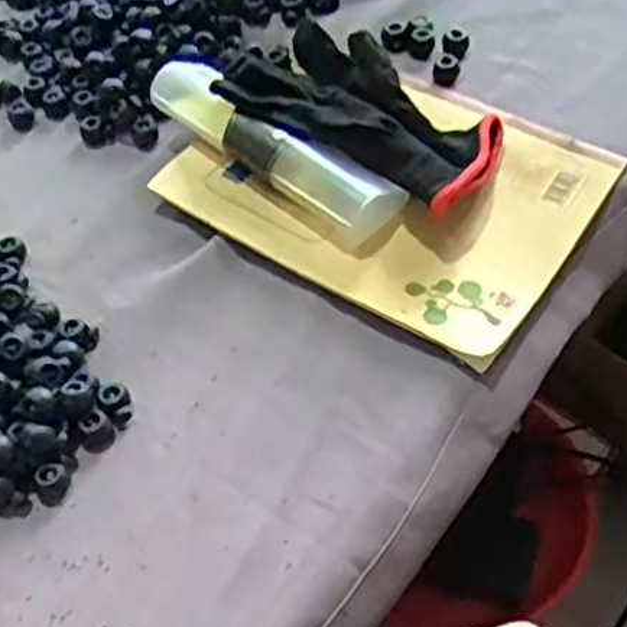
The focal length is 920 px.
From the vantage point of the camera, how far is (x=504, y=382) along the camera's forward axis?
43.0 cm

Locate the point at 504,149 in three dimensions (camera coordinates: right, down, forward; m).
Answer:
(0.101, -0.086, 0.489)

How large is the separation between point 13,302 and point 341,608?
22.3cm

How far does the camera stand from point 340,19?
580 millimetres

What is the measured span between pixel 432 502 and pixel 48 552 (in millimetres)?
166

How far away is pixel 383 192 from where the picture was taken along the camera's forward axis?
0.456 m

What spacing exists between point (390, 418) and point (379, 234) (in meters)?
0.096

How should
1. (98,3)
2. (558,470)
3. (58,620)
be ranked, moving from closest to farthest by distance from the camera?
(58,620) < (98,3) < (558,470)

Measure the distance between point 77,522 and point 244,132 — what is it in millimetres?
218

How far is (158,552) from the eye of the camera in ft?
1.245

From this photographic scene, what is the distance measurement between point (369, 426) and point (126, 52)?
28.9cm

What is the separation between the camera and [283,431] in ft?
1.366

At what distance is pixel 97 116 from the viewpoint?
54.3 centimetres

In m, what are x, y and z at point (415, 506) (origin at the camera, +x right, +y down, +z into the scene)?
(0.044, 0.083, 0.390)

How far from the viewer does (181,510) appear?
15.45 inches

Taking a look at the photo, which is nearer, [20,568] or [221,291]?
[20,568]

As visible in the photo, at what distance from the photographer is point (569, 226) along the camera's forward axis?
461mm

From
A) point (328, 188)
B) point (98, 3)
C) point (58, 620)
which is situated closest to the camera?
point (58, 620)

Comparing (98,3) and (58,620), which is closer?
(58,620)

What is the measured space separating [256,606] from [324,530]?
0.137 ft

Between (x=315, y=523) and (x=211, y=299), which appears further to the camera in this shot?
(x=211, y=299)

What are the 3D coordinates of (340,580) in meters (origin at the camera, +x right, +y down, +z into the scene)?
(0.011, 0.108, 0.368)

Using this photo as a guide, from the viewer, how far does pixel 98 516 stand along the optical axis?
0.390 m
